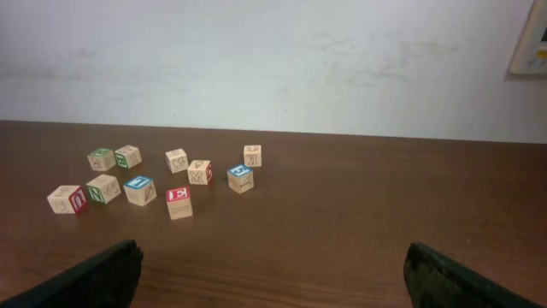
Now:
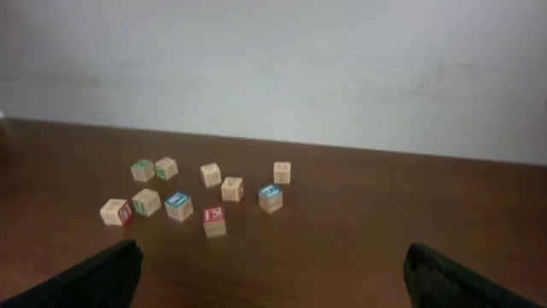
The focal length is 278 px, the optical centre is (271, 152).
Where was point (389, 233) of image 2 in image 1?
[364, 205]
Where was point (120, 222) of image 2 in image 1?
[71, 210]
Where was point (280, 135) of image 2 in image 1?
[251, 124]
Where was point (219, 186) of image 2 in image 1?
[185, 170]
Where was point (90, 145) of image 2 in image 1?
[43, 140]
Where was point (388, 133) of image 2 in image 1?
[359, 117]
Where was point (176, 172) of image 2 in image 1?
[139, 161]
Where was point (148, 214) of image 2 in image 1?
[105, 200]
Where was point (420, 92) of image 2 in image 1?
[387, 74]
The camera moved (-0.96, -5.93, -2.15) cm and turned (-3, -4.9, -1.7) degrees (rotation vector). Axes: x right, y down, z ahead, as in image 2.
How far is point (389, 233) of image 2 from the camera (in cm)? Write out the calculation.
Same point in image 1: (364, 205)
Lens distortion: small
With the camera's turn undone = (364, 205) rotated by (3, 4.9, 1.7) degrees = (389, 195)
Disparity in y = 195 − 233 = -38 px
Pixels from centre = 195 − 152 = 43 px
Depth = (focal length × move down − pixels from centre × move ahead) / disparity = (278 × (-5.93) − 43 × (-2.15)) / (-38) = (-1648.54 − (-92.45)) / (-38) = -1556.09 / (-38) = 40.9 cm
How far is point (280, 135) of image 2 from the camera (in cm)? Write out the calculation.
Same point in image 1: (251, 124)
Lens distortion: small
With the camera's turn undone = (251, 124) rotated by (3, 4.9, 1.7) degrees = (276, 109)
Disparity in y = 109 − 135 = -26 px
Pixels from centre = 109 − 152 = -43 px
Depth = (focal length × move down − pixels from centre × move ahead) / disparity = (278 × (-5.93) − (-43) × (-2.15)) / (-26) = (-1648.54 − 92.45) / (-26) = -1740.99 / (-26) = 67.0 cm
